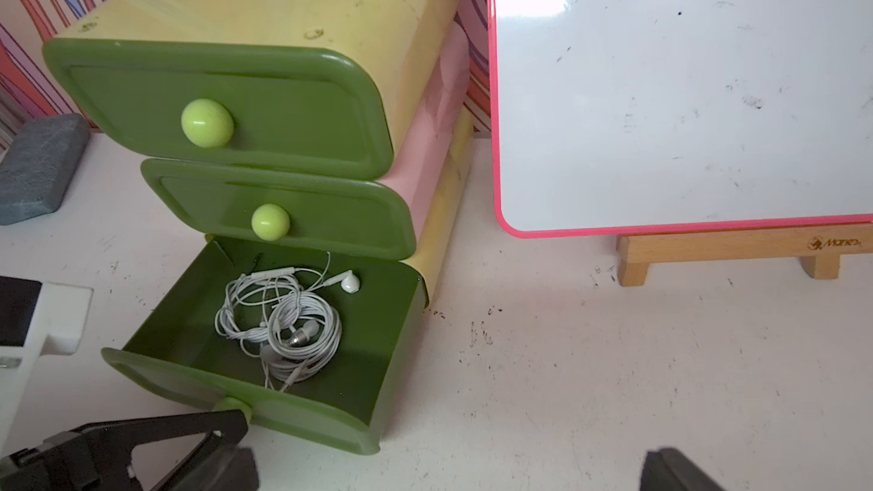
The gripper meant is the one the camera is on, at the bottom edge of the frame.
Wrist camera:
To point right at the pink-rimmed whiteboard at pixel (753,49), I need to shift 8.0 inches to the right and 2.9 inches up.
Measured against the claw, the wooden easel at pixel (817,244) lies right.
Along where the gripper points, the separation between its tips and the wooden easel is 8.3 inches.
